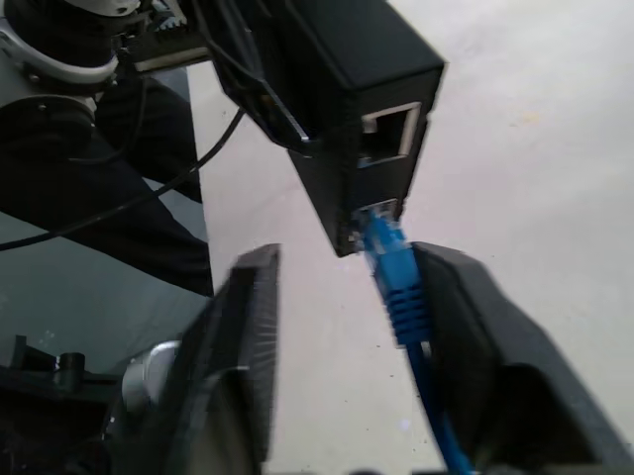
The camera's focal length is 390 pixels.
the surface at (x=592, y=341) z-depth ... 16.8 cm
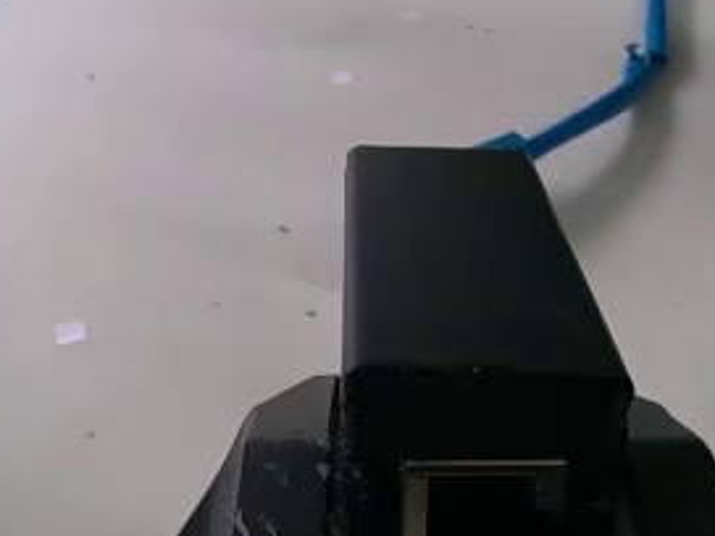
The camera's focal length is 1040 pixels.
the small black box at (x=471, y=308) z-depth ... 8.1 cm
